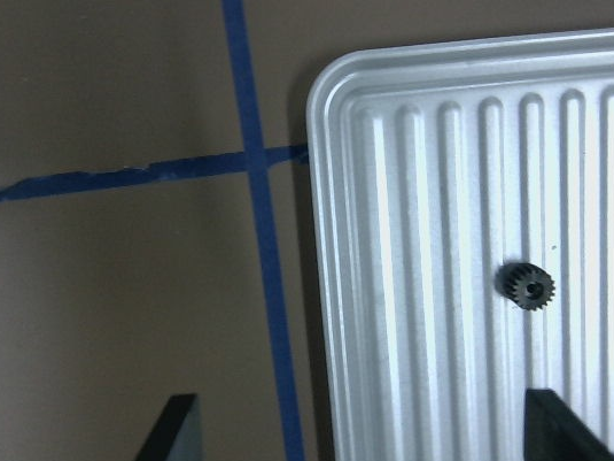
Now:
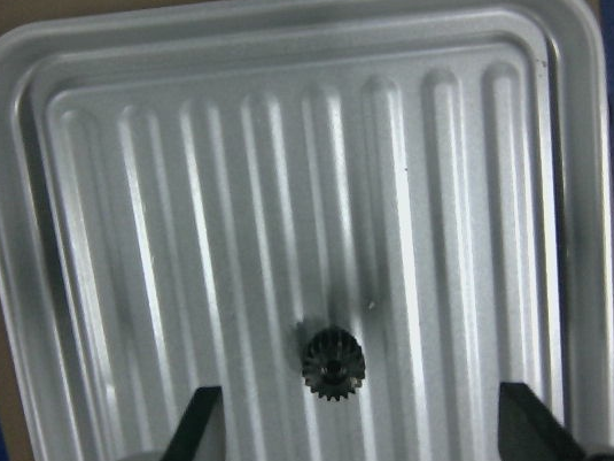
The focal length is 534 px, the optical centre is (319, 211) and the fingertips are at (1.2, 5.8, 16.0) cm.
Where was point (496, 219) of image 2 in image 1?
out of view
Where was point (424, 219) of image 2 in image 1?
[594, 188]
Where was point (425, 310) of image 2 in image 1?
[590, 251]
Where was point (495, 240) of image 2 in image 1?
out of view
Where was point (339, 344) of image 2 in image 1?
[533, 272]
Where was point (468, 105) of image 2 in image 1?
out of view
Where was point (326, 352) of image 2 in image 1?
[526, 278]
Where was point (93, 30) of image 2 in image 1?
[390, 56]
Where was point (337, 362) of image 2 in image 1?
[534, 284]
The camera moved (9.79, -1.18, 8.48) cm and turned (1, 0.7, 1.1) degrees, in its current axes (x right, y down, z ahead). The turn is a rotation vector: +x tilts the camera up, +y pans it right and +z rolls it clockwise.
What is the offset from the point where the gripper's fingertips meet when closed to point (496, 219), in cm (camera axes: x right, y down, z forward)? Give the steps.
Match in image 1: out of view, so can't triangulate
Depth by eye ≈ 18.5 cm
Right of the camera = (x - centre x) × depth / focal length = (496 - 319) × 18.5 / 534 = 6.1 cm
Down from the camera = (y - centre y) × depth / focal length = (219 - 211) × 18.5 / 534 = 0.3 cm
Offset = (right, down, depth) - fingertips = (6.1, 0.3, 18.5) - (1.2, 5.8, 16.0) = (4.9, -5.5, 2.5) cm
Is that point where the fingertips would close? no
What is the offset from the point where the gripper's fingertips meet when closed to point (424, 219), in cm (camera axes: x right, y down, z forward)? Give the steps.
Match in image 1: (594, 188)
Lens distortion: small
Corrected for the turn = (594, 188) rotated by (-1, -0.7, -1.1) degrees = (585, 192)
Parallax in x = 585 - 424 = 161 px
Pixels from centre = 585 - 319 = 266 px
Depth = (focal length × move right - pixels from centre × move ahead) / parallax = (534 × 9.79 - 266 × 8.48) / 161 = (5227.86 - 2255.68) / 161 = 2972.18 / 161 = 18.5 cm
Right of the camera = (x - centre x) × depth / focal length = (424 - 319) × 18.5 / 534 = 3.6 cm
Down from the camera = (y - centre y) × depth / focal length = (219 - 211) × 18.5 / 534 = 0.3 cm
Offset = (right, down, depth) - fingertips = (3.6, 0.3, 18.5) - (1.2, 5.8, 16.0) = (2.4, -5.5, 2.5) cm
Is that point where the fingertips would close? no
